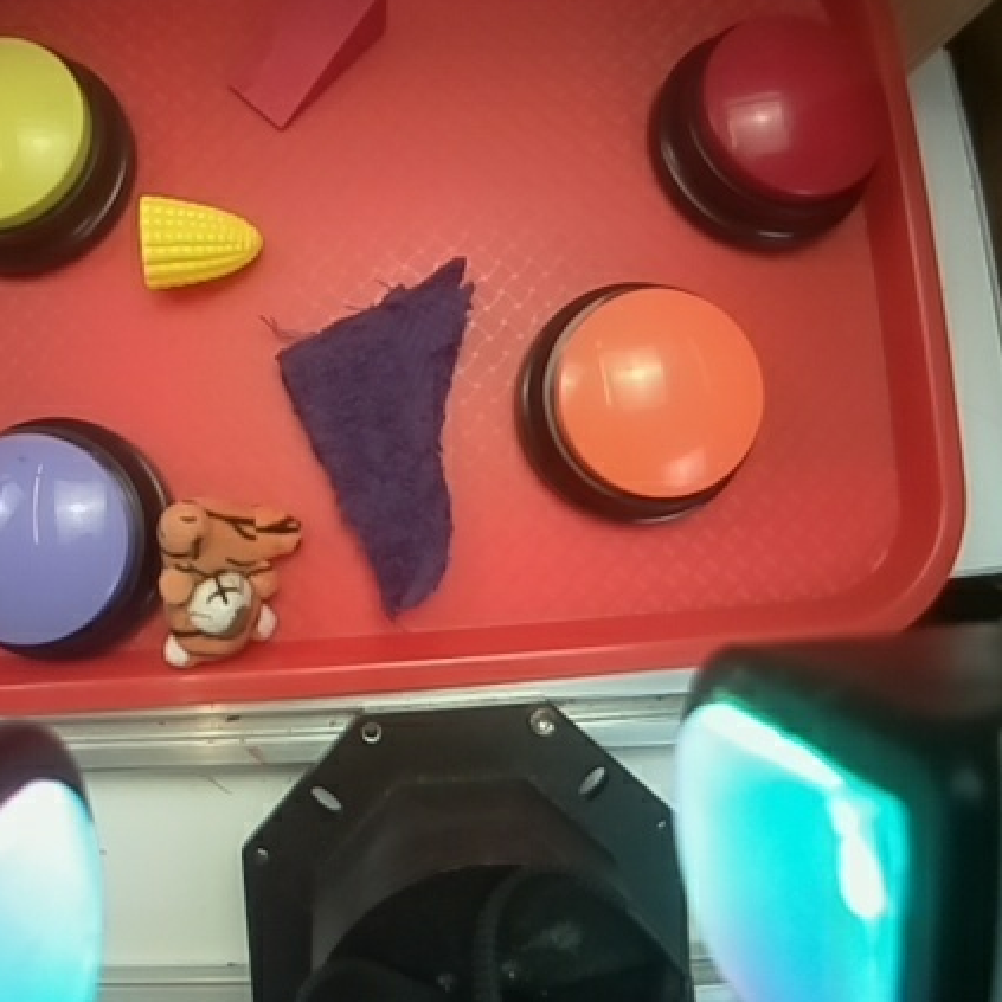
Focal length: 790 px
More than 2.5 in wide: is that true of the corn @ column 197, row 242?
No

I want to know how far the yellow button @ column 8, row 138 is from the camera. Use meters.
0.258 m

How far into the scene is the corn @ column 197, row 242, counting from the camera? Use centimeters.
26.7 cm

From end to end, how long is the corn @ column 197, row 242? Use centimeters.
4.1 cm

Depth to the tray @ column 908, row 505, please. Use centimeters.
29.3 cm

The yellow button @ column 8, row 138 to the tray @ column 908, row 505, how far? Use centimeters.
35.5 cm

